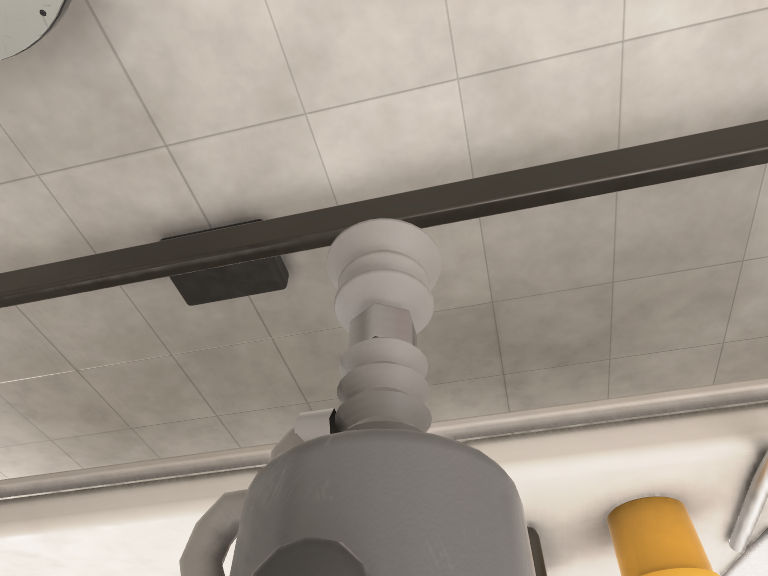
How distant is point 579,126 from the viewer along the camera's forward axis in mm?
1142

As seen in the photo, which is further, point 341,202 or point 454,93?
point 341,202

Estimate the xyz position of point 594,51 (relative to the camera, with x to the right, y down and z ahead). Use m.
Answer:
(0.382, -0.430, 1.042)

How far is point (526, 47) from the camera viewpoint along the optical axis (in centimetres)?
103.8

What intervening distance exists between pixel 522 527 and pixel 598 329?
1572 mm

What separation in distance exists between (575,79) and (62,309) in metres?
1.344

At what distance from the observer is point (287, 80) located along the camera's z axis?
1.080 metres

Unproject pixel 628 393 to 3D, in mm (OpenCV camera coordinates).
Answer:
(737, 318, 1730)

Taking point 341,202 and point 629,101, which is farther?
point 341,202

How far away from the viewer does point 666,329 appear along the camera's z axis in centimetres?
153.9

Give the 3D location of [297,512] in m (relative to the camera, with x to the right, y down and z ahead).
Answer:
(-0.010, 0.026, 0.066)

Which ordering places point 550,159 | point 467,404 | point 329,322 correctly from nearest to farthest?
point 550,159, point 329,322, point 467,404

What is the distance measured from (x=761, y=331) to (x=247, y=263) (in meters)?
1.358

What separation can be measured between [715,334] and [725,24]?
0.854 meters

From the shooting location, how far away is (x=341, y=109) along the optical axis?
3.672 feet

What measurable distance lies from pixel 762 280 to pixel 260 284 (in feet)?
4.031

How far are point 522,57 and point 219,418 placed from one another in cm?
137.8

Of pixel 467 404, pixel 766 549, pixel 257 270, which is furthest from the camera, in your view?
pixel 467 404

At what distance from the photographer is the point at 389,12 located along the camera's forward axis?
0.998 metres

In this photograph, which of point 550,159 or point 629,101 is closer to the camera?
point 629,101

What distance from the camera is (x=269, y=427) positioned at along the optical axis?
185.7 centimetres

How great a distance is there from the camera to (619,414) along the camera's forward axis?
56.0 centimetres

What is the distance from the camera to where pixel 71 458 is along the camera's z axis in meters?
1.988
